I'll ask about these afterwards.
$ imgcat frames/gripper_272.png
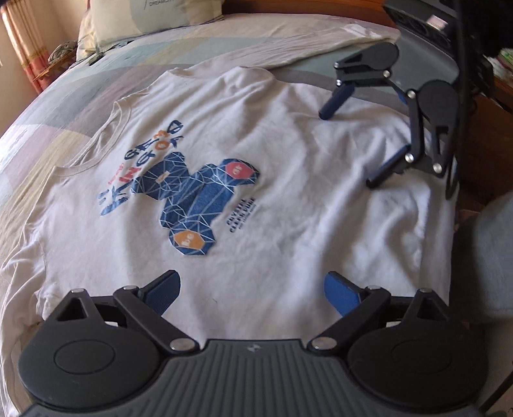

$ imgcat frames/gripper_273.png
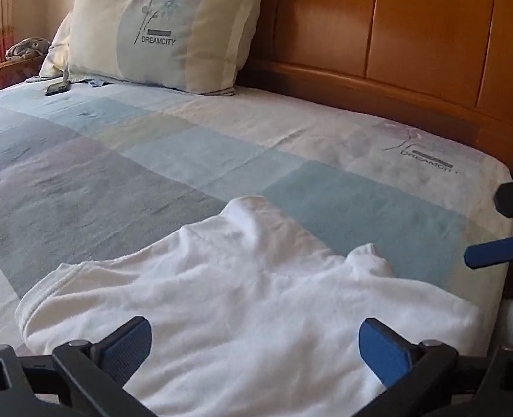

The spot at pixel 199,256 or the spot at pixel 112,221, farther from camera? spot at pixel 112,221
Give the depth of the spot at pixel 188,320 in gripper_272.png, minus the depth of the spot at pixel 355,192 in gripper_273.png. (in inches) -11.5
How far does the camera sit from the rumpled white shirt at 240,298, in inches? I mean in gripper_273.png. 9.2
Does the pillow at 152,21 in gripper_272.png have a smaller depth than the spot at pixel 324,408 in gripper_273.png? No
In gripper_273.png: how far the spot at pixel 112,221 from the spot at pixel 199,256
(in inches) 6.5
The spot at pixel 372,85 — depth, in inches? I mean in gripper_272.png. 8.7
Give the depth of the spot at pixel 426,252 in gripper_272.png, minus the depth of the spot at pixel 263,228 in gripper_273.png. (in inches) -4.9
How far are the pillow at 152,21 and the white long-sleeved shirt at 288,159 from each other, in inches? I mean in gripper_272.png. 34.3
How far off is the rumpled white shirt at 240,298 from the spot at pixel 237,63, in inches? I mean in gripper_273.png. 28.9
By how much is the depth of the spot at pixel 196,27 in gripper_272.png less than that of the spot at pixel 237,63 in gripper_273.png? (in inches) 9.0
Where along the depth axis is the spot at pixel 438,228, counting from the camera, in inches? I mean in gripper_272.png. 7.0
